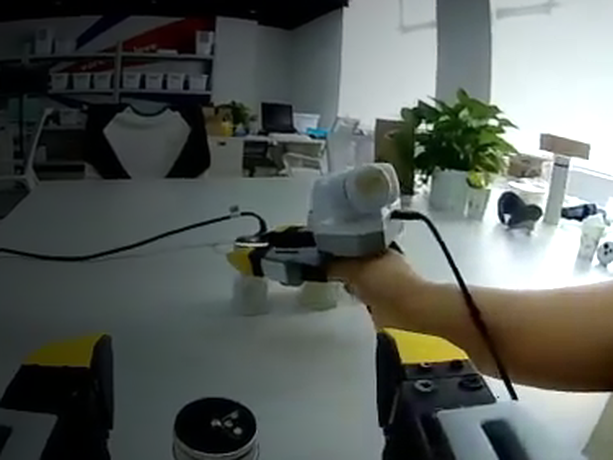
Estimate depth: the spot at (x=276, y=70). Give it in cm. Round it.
approximately 510 cm
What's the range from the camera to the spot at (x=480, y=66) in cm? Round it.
approximately 232 cm
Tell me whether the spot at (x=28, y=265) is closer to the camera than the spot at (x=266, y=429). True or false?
false
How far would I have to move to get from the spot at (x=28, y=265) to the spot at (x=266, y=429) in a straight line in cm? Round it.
approximately 43 cm
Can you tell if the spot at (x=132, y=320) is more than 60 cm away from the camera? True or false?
false
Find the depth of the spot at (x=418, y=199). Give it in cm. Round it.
approximately 110 cm
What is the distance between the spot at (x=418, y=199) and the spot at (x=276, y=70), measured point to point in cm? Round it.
approximately 476 cm
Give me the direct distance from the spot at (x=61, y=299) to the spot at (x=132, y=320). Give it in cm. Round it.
approximately 11 cm
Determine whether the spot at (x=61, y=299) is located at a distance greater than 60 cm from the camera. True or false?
false
